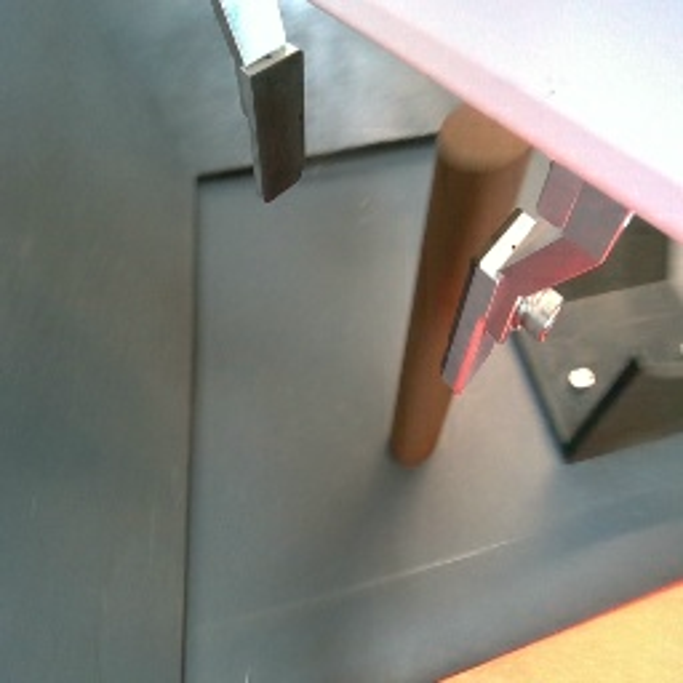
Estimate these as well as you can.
### Check which of the spot at pixel (x=361, y=41) and the spot at pixel (x=84, y=233) is farther from the camera. Answer in a sentence.
Of the two, the spot at pixel (x=361, y=41) and the spot at pixel (x=84, y=233), the farther is the spot at pixel (x=361, y=41).

### Check which of the spot at pixel (x=564, y=326) and the spot at pixel (x=44, y=177) is farther from the camera. Answer in a sentence.
Of the two, the spot at pixel (x=564, y=326) and the spot at pixel (x=44, y=177), the farther is the spot at pixel (x=564, y=326).

### Does the spot at pixel (x=561, y=393) sit beyond the 15 cm mark from the camera? Write 1 for yes and 0 for no.
1

### Estimate the distance between the camera and the spot at pixel (x=334, y=532). Answer in a sentence.
The spot at pixel (x=334, y=532) is at a depth of 21.9 cm.

